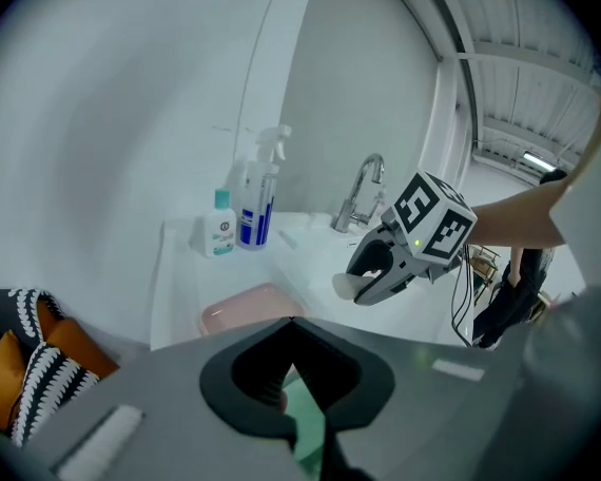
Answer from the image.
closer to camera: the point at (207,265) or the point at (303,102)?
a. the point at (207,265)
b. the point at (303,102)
a
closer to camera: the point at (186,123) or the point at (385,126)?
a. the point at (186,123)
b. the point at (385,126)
a
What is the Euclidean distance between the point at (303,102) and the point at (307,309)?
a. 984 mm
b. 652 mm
b
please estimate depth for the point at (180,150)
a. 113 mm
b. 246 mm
b
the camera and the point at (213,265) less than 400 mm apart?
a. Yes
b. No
a
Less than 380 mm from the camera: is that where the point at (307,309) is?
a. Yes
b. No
a
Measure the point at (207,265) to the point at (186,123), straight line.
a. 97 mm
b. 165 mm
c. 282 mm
c
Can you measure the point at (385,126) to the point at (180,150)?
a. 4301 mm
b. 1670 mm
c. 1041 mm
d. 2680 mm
c
